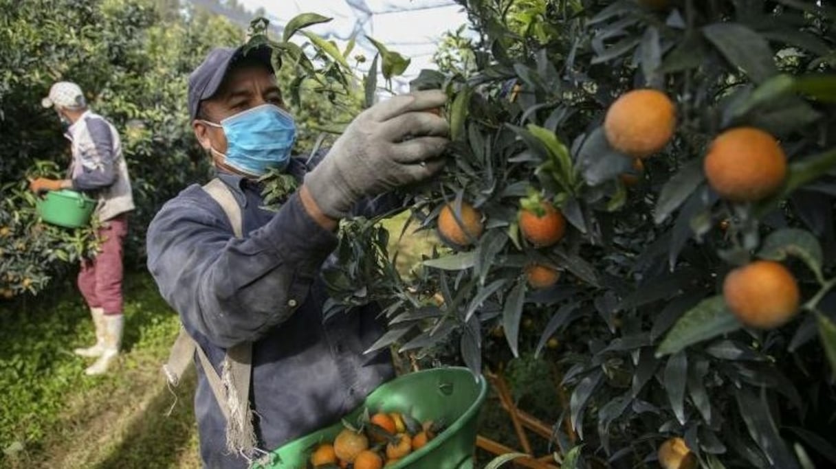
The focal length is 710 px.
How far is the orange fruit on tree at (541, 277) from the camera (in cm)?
80.9
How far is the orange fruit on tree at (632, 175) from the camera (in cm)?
75.4
